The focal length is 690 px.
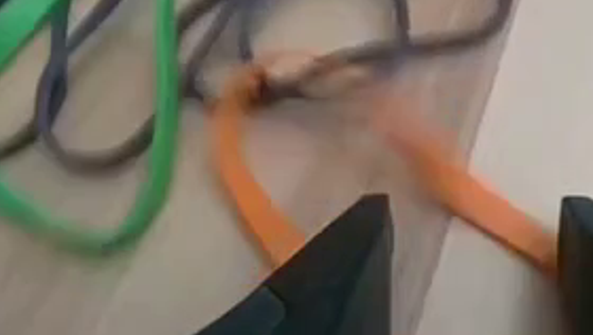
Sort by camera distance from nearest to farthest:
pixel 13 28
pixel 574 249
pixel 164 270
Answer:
pixel 574 249
pixel 164 270
pixel 13 28

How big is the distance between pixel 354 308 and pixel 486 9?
0.08 m

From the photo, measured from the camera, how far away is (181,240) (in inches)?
4.57

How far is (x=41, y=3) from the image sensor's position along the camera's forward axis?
141 mm

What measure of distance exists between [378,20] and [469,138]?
0.105 ft

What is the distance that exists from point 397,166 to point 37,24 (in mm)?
75

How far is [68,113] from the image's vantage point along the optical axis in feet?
0.42

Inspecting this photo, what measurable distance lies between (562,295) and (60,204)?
8.2cm

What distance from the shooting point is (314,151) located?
12.2 centimetres

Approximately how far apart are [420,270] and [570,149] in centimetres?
3.6

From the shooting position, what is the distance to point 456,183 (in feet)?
0.38

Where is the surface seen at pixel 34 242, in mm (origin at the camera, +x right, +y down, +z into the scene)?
(-41, 12, 118)

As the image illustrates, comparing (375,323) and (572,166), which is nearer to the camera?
(375,323)

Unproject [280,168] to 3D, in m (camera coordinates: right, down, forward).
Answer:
(-0.002, 0.000, 0.121)

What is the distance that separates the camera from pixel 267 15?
0.14 meters

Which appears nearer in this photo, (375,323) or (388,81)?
(375,323)

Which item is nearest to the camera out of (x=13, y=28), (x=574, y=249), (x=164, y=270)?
(x=574, y=249)

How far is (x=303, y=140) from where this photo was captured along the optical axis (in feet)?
0.41

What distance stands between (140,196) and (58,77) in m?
0.03

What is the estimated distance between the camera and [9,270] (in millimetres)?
116

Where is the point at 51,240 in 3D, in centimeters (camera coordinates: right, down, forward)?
(-3.8, 1.1, 11.8)

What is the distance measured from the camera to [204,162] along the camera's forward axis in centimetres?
12.3
